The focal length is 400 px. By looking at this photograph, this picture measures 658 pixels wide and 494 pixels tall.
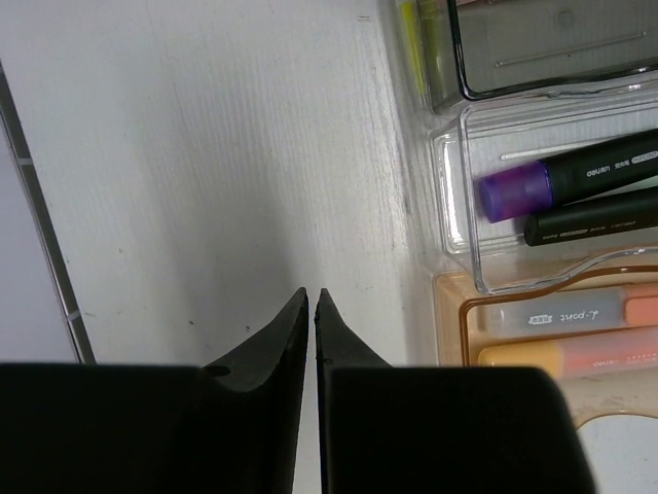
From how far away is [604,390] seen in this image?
226mm

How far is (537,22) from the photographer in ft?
0.69

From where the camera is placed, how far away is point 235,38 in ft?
0.71

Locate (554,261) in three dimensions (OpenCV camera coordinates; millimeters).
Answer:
(131, 5, 233)

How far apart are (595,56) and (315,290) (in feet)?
0.66

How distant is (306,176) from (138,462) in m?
0.21

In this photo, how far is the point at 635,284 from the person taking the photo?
0.23m

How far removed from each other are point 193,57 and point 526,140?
0.623 feet

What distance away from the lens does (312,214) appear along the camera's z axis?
0.23 m

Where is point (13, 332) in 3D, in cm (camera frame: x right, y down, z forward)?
(-19.7, 5.0, 24.9)

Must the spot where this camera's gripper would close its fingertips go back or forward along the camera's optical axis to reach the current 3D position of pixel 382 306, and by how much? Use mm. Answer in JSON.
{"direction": "forward", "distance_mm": 92}

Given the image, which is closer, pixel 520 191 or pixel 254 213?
pixel 520 191

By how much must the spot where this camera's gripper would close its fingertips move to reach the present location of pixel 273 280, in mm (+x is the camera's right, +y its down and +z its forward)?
(-27, 0, 91)

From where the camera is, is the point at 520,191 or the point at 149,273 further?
the point at 149,273

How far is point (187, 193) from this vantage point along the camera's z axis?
9.17 inches

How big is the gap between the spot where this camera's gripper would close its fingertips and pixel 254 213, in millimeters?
101

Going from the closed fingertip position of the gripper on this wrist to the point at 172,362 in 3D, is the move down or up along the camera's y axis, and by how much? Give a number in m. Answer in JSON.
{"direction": "down", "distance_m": 0.052}

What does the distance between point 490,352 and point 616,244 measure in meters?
0.09

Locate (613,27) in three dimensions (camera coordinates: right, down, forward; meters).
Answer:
(0.151, -0.120, 0.211)

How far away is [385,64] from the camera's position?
0.714 ft

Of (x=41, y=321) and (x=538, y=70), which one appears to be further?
(x=41, y=321)

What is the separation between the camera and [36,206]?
0.777ft

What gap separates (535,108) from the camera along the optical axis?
0.720ft

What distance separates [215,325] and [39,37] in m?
0.19

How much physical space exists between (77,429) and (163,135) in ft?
0.74
